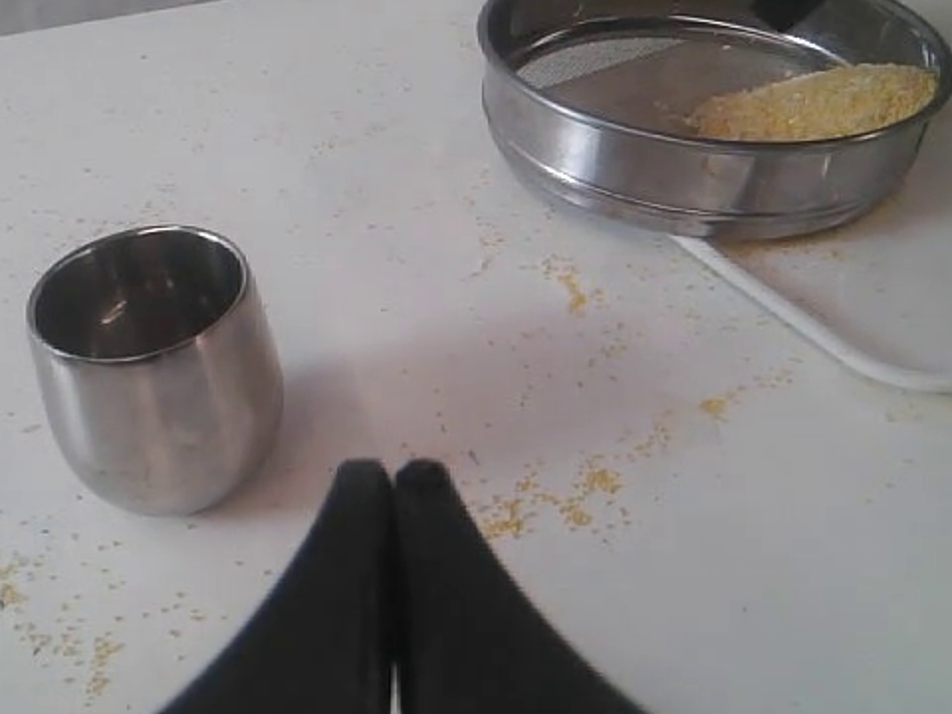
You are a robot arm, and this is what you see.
What's the range from the camera to the steel cup? Answer in m. Leave out the unit.

0.26

What's the grasp width for the steel cup? Answer in m. Leave out the unit.

0.07

